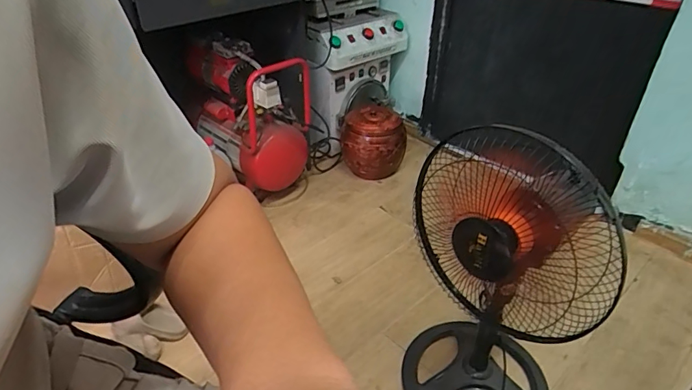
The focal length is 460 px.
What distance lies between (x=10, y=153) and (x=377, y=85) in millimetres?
1721

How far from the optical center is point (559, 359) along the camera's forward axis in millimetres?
1101

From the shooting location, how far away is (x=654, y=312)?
1.20 metres

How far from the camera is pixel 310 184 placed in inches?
67.97

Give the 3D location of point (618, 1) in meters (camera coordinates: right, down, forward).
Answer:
(0.761, -0.538, 1.280)

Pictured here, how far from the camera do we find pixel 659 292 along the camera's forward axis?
1258 mm

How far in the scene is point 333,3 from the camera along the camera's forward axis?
5.631 ft

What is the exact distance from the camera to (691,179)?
129.6cm

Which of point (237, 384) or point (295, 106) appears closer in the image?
point (237, 384)

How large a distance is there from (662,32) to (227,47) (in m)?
1.23

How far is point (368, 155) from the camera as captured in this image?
161.0 cm

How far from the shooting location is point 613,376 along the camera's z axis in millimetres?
1092

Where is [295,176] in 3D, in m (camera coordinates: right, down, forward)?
(-0.175, -0.064, 1.594)

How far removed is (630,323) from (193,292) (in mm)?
1258

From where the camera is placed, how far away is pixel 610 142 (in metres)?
1.42

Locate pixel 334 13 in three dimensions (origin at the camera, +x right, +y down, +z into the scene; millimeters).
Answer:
(-43, -689, 1749)

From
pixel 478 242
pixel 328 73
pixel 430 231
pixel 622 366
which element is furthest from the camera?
pixel 328 73

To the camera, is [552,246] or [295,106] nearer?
[552,246]

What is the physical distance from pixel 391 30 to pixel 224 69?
656 mm

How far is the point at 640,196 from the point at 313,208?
1.04 m

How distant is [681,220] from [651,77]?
429mm

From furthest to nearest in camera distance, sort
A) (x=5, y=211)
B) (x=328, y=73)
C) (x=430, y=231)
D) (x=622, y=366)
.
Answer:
1. (x=328, y=73)
2. (x=622, y=366)
3. (x=430, y=231)
4. (x=5, y=211)
